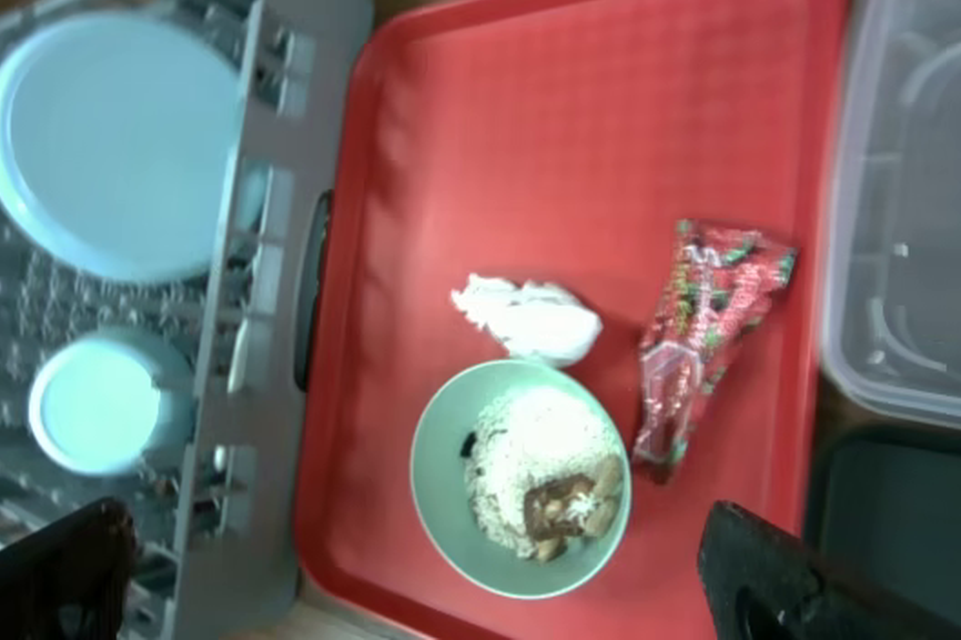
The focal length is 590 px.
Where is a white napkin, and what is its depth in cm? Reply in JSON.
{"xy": [534, 315], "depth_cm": 32.3}
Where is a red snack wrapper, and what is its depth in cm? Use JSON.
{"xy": [732, 264], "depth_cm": 29.4}
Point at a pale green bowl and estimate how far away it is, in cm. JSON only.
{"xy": [525, 579], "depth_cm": 31.1}
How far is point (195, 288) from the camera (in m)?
0.480
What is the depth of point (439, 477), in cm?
35.0
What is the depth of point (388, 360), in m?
0.405
